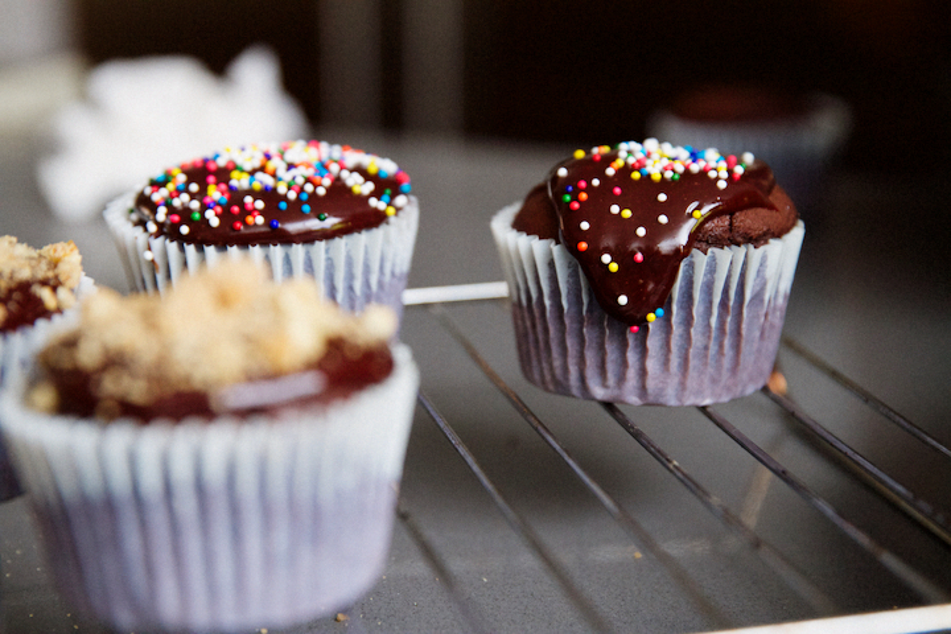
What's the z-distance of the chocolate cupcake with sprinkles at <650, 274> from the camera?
31.4 cm.
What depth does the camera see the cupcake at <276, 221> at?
33.0 cm.
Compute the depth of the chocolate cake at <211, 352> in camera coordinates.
24.4 cm.
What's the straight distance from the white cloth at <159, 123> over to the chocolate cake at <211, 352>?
31.4 cm.
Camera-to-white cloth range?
54.0 cm.
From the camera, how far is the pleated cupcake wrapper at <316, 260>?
33.8 cm.
